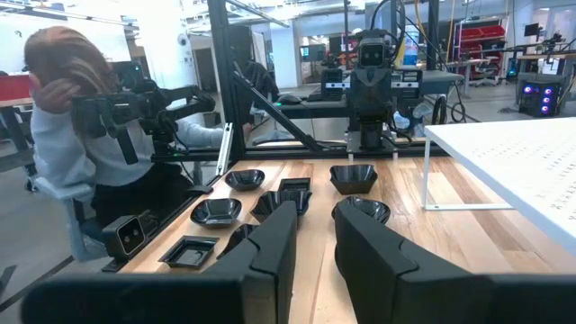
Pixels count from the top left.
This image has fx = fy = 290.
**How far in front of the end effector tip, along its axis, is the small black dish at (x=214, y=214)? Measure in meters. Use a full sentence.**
The small black dish at (x=214, y=214) lies ahead of the gripper tips, along the gripper axis, by 0.352 m.

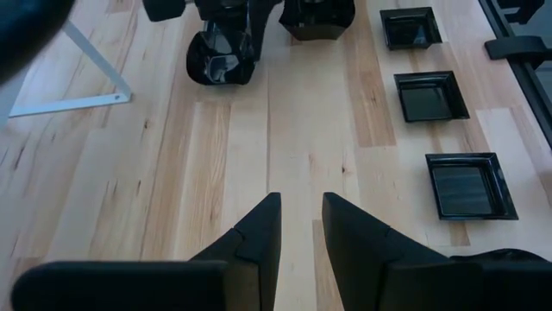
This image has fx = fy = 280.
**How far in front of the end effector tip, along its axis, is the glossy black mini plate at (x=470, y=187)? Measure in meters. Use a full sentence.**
The glossy black mini plate at (x=470, y=187) lies ahead of the gripper tips, along the gripper axis, by 0.134 m.

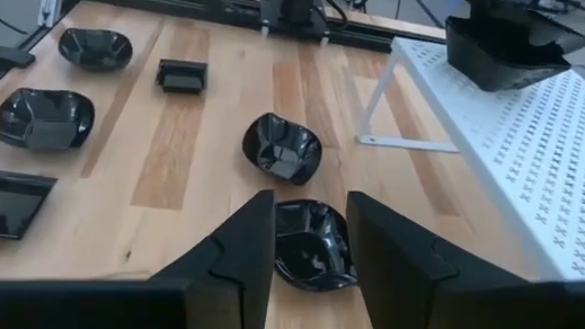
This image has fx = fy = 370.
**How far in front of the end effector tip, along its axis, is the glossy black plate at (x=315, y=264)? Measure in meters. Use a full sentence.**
The glossy black plate at (x=315, y=264) lies ahead of the gripper tips, along the gripper axis, by 0.145 m.

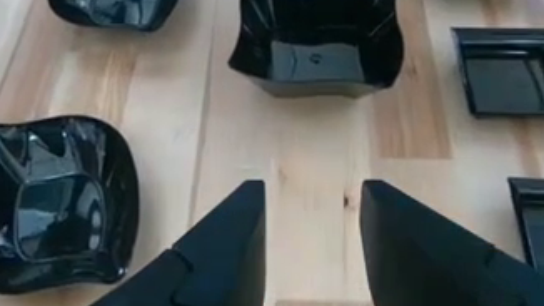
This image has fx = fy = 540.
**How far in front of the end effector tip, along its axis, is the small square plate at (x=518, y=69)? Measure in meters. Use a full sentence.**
The small square plate at (x=518, y=69) lies ahead of the gripper tips, along the gripper axis, by 0.202 m.

